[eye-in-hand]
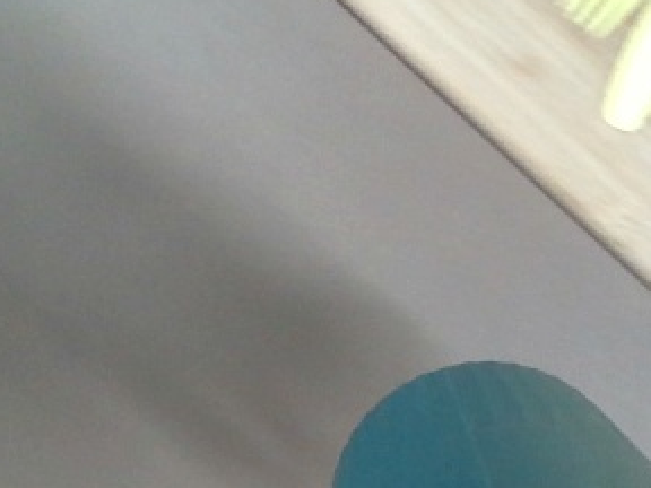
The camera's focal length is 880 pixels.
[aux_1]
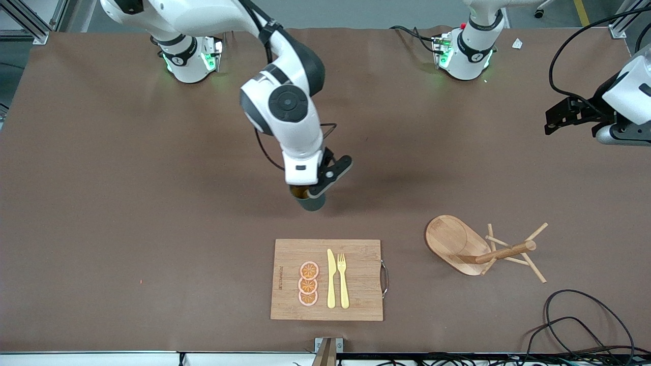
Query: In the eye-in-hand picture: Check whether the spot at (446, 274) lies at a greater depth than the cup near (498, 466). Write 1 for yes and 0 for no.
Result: 1
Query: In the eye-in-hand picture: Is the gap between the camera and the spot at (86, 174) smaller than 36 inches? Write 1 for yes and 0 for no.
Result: 1
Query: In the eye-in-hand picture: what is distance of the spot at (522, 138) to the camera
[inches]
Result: 13.6 inches
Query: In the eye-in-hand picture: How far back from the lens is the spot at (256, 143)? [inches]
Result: 14.4 inches
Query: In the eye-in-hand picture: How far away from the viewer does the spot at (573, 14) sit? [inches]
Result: 13.4 inches
